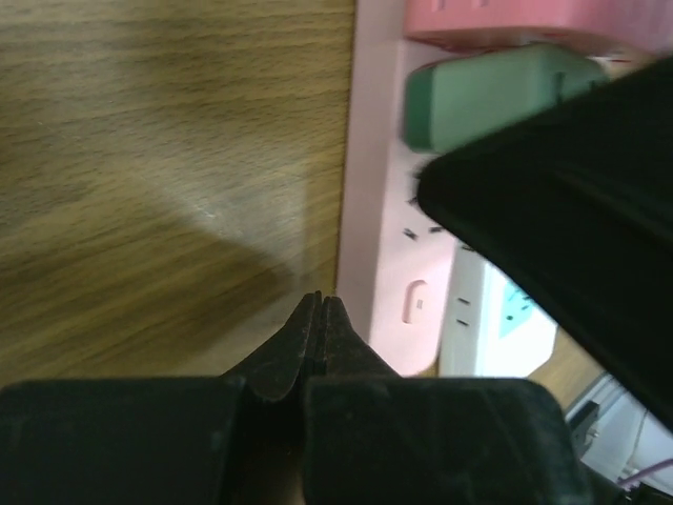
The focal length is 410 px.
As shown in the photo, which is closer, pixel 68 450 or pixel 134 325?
pixel 68 450

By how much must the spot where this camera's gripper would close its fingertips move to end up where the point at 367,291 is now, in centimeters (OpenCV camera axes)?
(1.6, -0.3, 0.8)

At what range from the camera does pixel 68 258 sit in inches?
4.42

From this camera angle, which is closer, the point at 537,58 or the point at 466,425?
the point at 466,425

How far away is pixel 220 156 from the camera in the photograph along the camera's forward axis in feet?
0.425

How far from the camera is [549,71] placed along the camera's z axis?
10.5 centimetres

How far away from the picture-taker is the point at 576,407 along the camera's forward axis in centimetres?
43.2

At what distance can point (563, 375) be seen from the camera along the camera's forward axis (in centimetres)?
37.8

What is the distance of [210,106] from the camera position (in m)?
0.124

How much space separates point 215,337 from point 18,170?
7.7 centimetres

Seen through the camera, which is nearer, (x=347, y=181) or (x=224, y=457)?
(x=224, y=457)

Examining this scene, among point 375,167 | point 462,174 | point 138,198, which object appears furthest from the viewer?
point 375,167

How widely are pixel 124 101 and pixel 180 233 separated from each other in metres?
0.040

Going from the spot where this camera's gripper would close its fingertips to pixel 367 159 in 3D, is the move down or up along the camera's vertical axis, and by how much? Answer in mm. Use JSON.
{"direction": "up", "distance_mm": 51}

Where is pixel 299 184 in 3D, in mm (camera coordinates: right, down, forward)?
(-15, -27, 150)

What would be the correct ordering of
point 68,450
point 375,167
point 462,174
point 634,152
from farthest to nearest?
1. point 375,167
2. point 462,174
3. point 634,152
4. point 68,450

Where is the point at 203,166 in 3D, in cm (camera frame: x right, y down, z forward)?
(-4.2, -2.8, 12.7)

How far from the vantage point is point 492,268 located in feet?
0.626

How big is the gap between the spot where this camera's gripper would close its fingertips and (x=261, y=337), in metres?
0.030

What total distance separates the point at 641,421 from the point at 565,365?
400 millimetres

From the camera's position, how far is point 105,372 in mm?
127

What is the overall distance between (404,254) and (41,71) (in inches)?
4.67

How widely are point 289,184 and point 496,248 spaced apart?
8.1 cm

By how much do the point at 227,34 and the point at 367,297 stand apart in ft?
0.325

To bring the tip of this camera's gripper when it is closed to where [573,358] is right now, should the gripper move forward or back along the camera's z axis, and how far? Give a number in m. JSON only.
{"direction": "forward", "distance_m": 0.231}

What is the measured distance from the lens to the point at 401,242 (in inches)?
5.93

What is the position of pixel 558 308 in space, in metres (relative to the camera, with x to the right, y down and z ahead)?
(0.042, 0.010, 0.079)
